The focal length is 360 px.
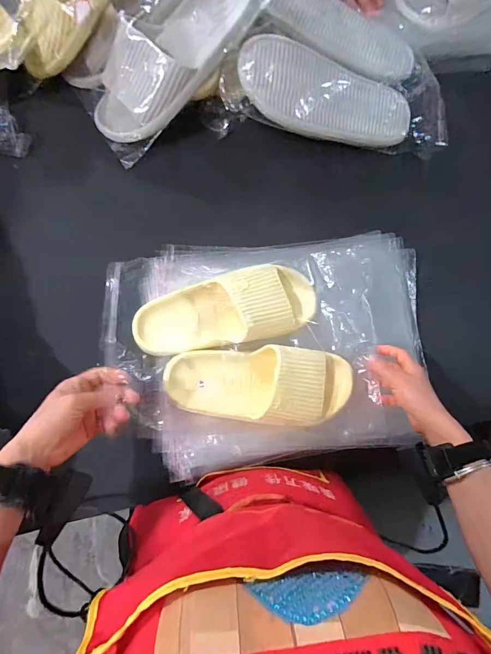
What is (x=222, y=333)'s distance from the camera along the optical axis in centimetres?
48.7

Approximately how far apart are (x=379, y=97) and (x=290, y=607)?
662mm

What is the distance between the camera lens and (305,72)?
535 mm

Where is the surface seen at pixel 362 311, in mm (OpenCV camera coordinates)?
(173, -23, 524)

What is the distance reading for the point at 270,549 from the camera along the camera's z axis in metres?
0.219

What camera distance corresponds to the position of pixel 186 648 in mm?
162

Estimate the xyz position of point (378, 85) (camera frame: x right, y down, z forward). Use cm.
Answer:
(21.1, -38.2, 56.1)

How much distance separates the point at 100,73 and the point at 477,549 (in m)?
0.763

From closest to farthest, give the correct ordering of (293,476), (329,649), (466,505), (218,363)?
(329,649)
(466,505)
(293,476)
(218,363)

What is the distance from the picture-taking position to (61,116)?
0.557 metres

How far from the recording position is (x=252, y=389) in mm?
501

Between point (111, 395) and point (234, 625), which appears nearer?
point (234, 625)

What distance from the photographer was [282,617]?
174mm

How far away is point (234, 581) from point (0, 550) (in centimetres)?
24.8

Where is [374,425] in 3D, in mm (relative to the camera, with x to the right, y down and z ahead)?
(187, 143, 515)

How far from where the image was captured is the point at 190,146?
1.914 ft

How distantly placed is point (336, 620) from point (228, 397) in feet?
1.092

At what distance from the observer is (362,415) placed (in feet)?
1.691

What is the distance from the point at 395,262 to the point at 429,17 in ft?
1.460

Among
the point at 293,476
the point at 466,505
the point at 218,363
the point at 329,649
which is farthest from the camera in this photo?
the point at 218,363

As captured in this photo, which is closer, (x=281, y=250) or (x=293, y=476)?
(x=293, y=476)

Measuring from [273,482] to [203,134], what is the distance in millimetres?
532
